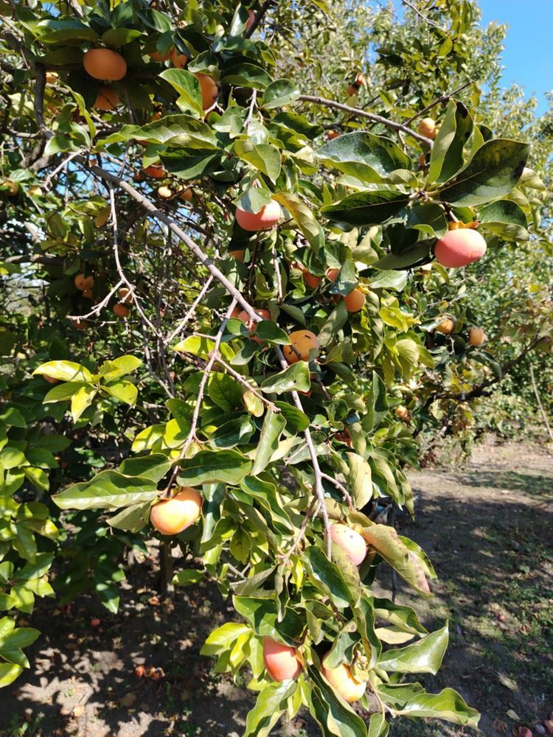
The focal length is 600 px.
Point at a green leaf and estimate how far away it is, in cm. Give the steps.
Location: (107, 492)
Opposite edges: (52, 498), (156, 486)
Span in the image = √((156 - 52)² + (498 - 486)²) = 105 px
Real span ≈ 12.0 cm
Depth = focal length · real span / span in the image = 600 · 12.0 / 105 = 68.6 cm
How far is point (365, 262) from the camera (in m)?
0.968
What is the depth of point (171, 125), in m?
0.865
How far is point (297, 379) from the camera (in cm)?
80.6
